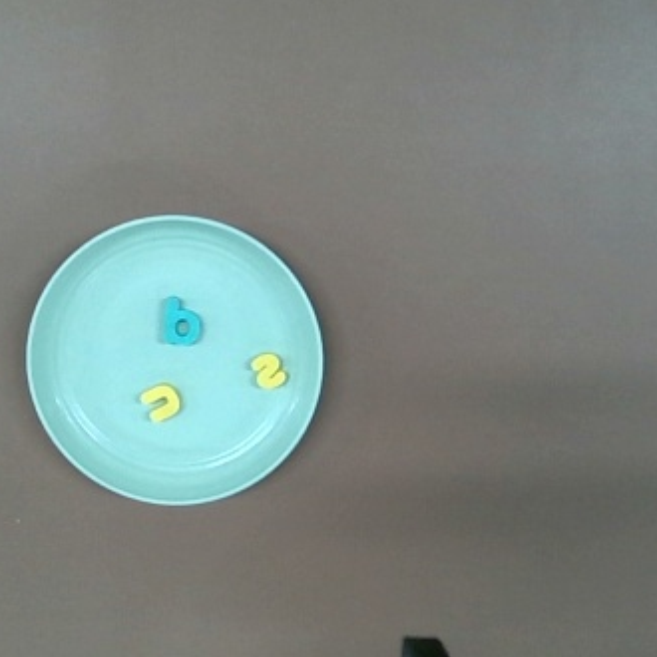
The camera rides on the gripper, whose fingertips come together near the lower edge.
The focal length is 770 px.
<question>wrist cam: the blue plate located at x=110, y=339 above or below the jaws' center line, how far
No need to be exact.</question>
<answer>Go 4 cm up.</answer>
<question>Should the jaws be shifted right to match up with the blue plate?</question>
<answer>nope</answer>
<question>Please estimate how far the blue plate lies ahead of the gripper tips along its pointing axis. No need to be exact.</question>
<answer>38 cm forward.</answer>
